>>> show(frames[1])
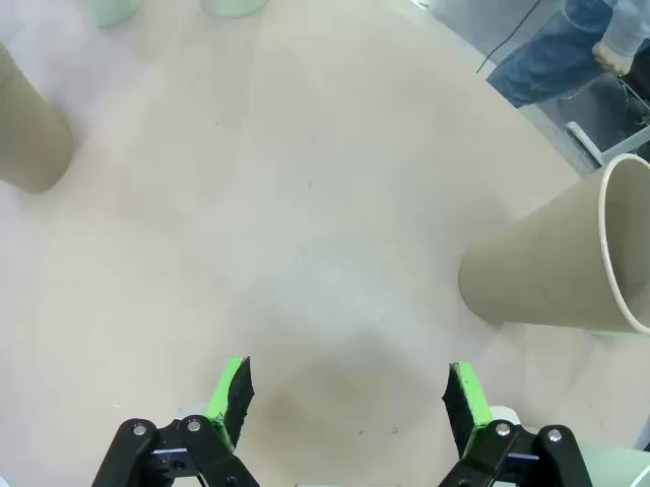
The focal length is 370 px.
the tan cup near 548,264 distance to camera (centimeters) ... 15.6
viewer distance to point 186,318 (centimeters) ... 24.4
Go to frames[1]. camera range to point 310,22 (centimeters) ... 29.5
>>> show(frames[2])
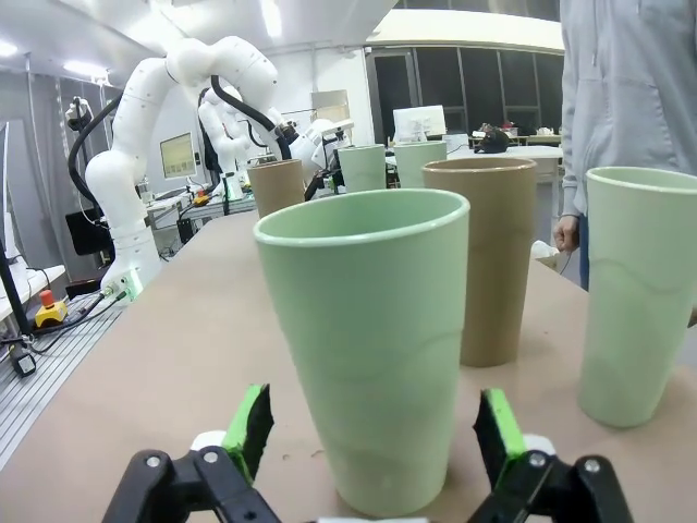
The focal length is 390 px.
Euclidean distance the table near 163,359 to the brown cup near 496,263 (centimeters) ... 34.4
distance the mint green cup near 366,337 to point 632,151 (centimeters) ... 64.8
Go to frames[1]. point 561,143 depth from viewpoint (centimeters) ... 138.9
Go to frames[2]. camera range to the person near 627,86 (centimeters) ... 48.3
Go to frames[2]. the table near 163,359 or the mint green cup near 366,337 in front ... mint green cup
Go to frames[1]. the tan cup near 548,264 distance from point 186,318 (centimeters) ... 23.0
